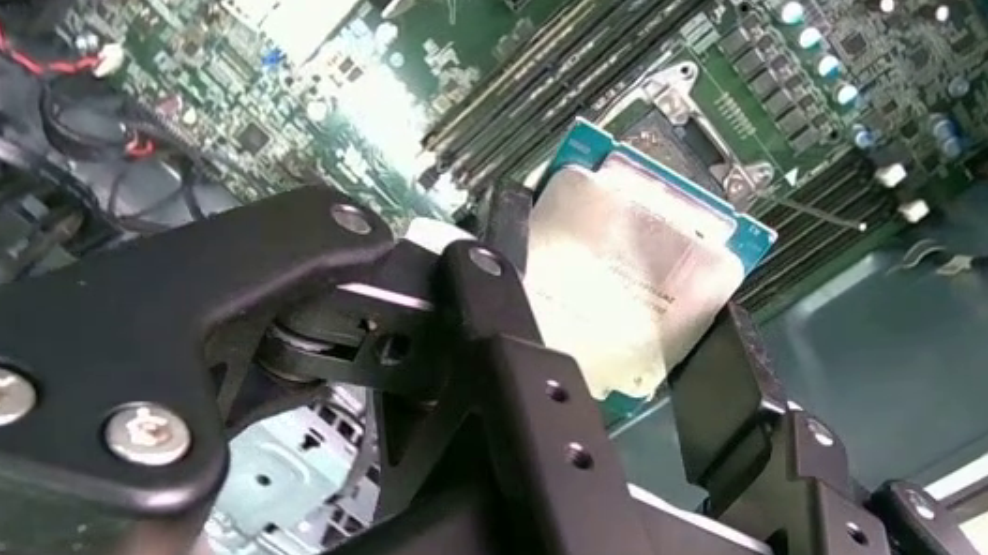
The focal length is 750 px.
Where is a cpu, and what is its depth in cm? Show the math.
Pixel: (638, 276)
Edges: (527, 219), (707, 327)
Size in the image = √((707 − 527)² + (327 − 219)²) = 210 px
True size ≈ 4.3 cm
Distance = focal length × true size ÷ size in the image = 750 × 4.3 ÷ 210 = 15.4 cm
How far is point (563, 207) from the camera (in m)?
0.14
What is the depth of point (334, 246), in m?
0.10
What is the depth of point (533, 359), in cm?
9.6
